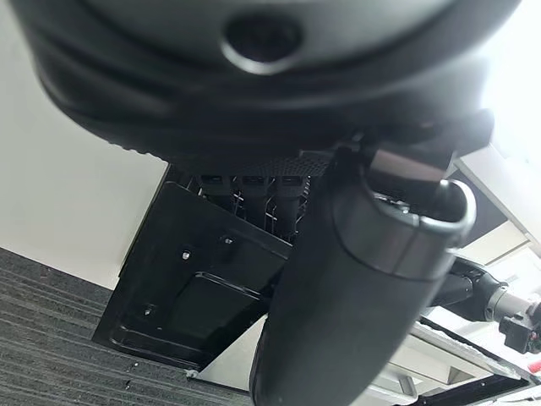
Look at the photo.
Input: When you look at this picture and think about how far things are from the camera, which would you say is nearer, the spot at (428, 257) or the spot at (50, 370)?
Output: spot at (428, 257)
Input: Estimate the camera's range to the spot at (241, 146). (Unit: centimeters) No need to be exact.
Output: 7
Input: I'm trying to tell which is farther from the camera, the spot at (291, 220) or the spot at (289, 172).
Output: spot at (291, 220)
